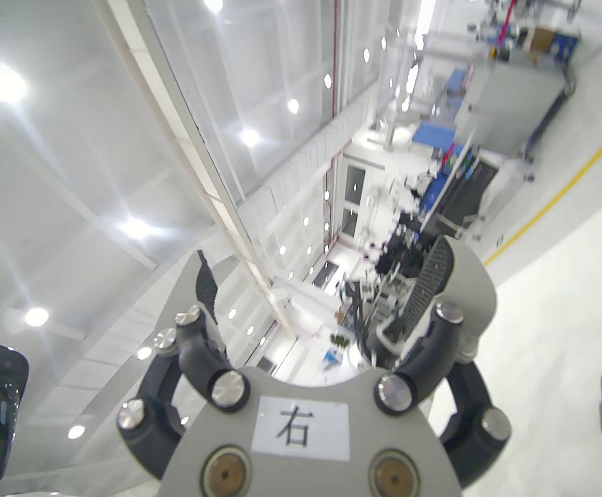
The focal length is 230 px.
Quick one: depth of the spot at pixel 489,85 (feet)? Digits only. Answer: 7.1
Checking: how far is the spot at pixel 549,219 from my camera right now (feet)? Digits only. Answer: 5.3
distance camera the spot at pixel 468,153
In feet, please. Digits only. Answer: 8.3
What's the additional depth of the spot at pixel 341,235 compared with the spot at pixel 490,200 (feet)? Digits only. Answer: 17.9
